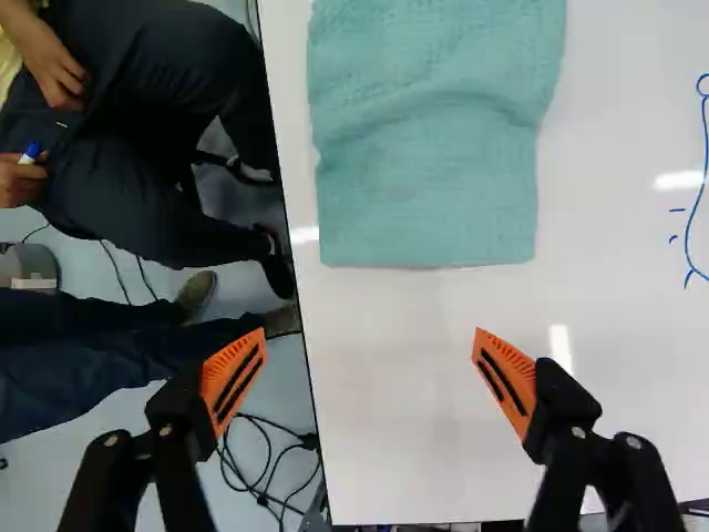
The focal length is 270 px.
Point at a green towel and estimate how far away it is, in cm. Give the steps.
Position in the image: (425, 144)
Opposite edges: (312, 134), (536, 134)
Size in the image = 536 - 312 = 224 px
True size ≈ 16.6 cm
Distance = focal length · true size / size in the image = 270 · 16.6 / 224 = 20.0 cm
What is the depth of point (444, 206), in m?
0.19
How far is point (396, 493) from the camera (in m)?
0.21
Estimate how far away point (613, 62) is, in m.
0.19
